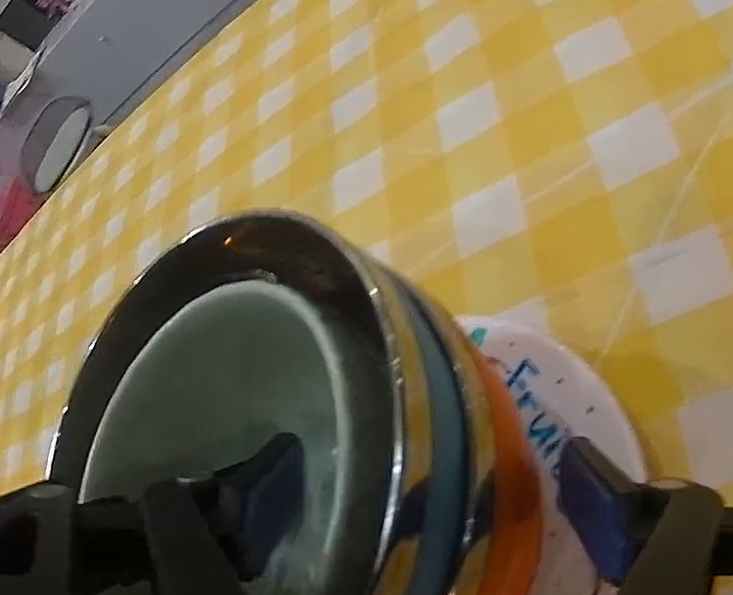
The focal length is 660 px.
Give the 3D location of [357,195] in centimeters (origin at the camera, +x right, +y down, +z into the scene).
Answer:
(-0.4, -4.5, 30.1)

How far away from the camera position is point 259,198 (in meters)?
0.356

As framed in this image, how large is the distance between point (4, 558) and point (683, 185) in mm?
203

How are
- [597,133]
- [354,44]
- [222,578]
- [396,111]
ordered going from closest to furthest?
[222,578], [597,133], [396,111], [354,44]

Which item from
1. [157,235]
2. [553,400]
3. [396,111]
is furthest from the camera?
[157,235]

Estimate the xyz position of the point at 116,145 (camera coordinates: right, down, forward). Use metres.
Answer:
(-0.224, -0.133, 0.563)

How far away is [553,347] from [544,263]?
3.6 centimetres

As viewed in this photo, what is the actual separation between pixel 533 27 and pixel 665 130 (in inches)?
3.63

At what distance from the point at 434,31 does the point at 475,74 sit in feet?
0.164

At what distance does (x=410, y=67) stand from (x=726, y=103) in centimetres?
16.2

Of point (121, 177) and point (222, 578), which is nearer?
point (222, 578)

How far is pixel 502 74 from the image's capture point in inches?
10.63

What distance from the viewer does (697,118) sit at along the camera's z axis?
0.200m

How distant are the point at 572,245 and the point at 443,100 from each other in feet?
0.349

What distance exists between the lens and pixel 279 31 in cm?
43.2

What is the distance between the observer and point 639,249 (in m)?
0.198

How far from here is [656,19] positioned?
227mm

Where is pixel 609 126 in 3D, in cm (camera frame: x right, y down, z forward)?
(8.5, -6.1, 22.4)

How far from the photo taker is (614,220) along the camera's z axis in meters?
0.208

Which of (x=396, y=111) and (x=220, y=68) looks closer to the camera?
(x=396, y=111)

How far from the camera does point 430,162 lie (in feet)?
0.907

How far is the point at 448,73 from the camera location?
0.965 feet

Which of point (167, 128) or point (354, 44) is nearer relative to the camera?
point (354, 44)
